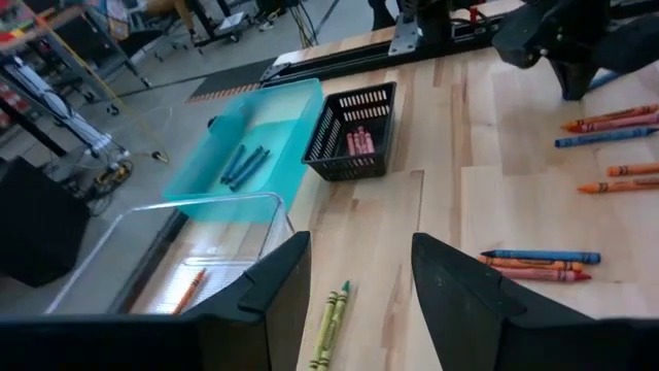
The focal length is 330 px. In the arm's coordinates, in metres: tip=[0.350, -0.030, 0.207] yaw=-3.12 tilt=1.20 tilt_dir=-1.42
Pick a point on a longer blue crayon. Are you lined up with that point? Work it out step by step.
Longer blue crayon: pixel (589, 258)
Where the gripper would land if lowered vertically: below the image
Gap right in the image ≈ 0.150 m
Gap up in the image ≈ 0.099 m
Image right, in the arm's axes = (cos(yaw), sin(yaw)) = (cos(-3.12), sin(-3.12)) = (-1.000, -0.022)
Image up, in the arm's axes = (-sin(yaw), cos(yaw)) = (0.022, -1.000)
Move = gap right × image right + gap up × image up = 0.150 × (-1.000, -0.022) + 0.099 × (0.022, -1.000) = (-0.148, -0.102) m
Target = tip + move = (0.350, -0.030) + (-0.148, -0.102) = (0.202, -0.132) m
Distance to move = √((-0.148)² + (-0.102)²) = 0.180 m
Lined up (within 0.02 m)? 0.180 ≥ 0.02, so no
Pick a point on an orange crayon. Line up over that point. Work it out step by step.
Orange crayon: pixel (531, 263)
Where the gripper would land if lowered vertically: below the image
Gap right in the image ≈ 0.107 m
Gap up in the image ≈ 0.105 m
Image right, in the arm's axes = (cos(yaw), sin(yaw)) = (cos(-3.12), sin(-3.12)) = (-1.000, -0.022)
Image up, in the arm's axes = (-sin(yaw), cos(yaw)) = (0.022, -1.000)
Move = gap right × image right + gap up × image up = 0.107 × (-1.000, -0.022) + 0.105 × (0.022, -1.000) = (-0.105, -0.107) m
Target = tip + move = (0.350, -0.030) + (-0.105, -0.107) = (0.245, -0.137) m
Distance to move = √((-0.105)² + (-0.107)²) = 0.150 m
Lined up already (within 0.02 m)? 0.150 ≥ 0.02, so no
